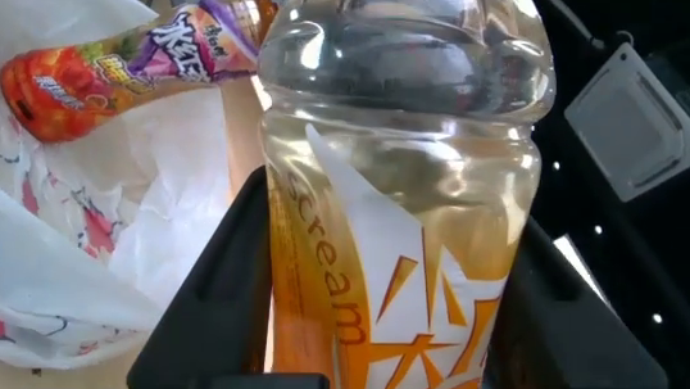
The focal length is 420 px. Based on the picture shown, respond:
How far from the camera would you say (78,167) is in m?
0.33

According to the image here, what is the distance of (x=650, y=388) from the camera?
65 mm

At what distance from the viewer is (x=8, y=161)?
0.26m

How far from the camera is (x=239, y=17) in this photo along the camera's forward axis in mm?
299

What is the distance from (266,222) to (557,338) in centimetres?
6.4

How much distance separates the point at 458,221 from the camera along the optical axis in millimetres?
80

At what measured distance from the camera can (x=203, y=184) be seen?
0.42 metres

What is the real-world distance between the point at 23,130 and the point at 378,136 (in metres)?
0.31

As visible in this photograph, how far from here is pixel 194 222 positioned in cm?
39.8

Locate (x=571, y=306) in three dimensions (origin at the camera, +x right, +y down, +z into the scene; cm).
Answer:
(4.3, 2.1, 8.1)

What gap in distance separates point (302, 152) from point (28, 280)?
0.18m

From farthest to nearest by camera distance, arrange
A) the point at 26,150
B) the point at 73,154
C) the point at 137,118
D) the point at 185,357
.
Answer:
1. the point at 137,118
2. the point at 73,154
3. the point at 26,150
4. the point at 185,357

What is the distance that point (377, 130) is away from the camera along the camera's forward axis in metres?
0.08

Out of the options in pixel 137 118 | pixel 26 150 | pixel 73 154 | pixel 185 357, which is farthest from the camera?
pixel 137 118

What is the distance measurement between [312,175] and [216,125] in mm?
369

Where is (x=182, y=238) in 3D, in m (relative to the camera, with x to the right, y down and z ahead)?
(-0.144, 0.039, 0.377)

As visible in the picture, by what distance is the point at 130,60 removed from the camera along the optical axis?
11.46 inches

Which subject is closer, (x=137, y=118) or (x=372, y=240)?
(x=372, y=240)

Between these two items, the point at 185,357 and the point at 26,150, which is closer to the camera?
the point at 185,357

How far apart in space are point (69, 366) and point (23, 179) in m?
0.13

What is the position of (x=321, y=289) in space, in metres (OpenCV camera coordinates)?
(-0.005, 0.019, 0.087)

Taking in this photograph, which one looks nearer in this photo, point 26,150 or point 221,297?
point 221,297

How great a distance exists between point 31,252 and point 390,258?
185 mm
